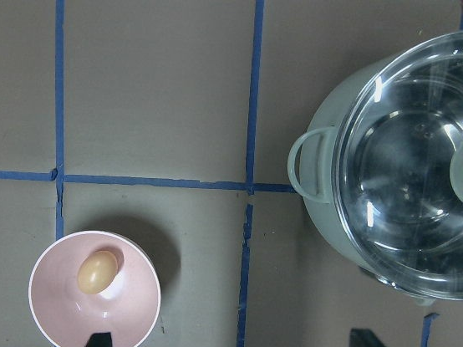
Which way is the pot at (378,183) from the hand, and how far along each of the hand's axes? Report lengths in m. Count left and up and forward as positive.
-0.190, 0.046, 0.289
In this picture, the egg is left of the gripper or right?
left
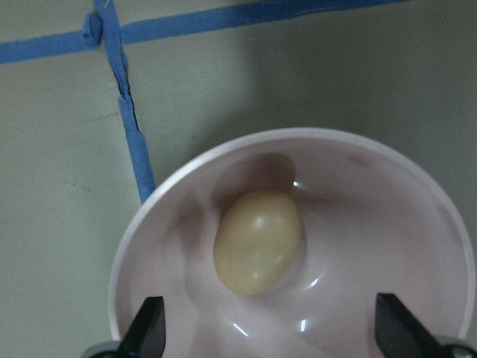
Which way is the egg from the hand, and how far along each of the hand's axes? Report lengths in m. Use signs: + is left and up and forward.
0.004, 0.030, 0.008
